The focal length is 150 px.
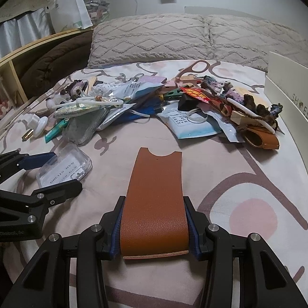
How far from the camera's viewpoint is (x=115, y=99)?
0.235m

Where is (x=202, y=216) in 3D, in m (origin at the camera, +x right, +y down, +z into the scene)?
(0.032, 0.041, 0.087)

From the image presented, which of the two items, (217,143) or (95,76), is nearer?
(217,143)

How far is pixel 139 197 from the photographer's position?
10.5cm

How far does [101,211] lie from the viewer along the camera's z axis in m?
0.115

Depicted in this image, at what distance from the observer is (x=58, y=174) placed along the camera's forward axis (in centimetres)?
15.3

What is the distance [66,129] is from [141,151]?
0.535 ft

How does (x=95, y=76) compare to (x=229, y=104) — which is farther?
(x=95, y=76)

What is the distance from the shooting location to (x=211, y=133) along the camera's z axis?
16.8 cm

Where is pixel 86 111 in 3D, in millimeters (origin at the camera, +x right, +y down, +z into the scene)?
(-95, -61, 183)

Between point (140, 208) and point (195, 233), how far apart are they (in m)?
0.042

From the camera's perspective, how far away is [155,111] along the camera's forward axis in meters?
0.215

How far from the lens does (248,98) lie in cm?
16.0

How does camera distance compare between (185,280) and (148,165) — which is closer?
(185,280)

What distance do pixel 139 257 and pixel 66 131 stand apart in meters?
0.231

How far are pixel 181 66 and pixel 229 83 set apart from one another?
241 mm

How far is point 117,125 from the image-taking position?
21.5 centimetres
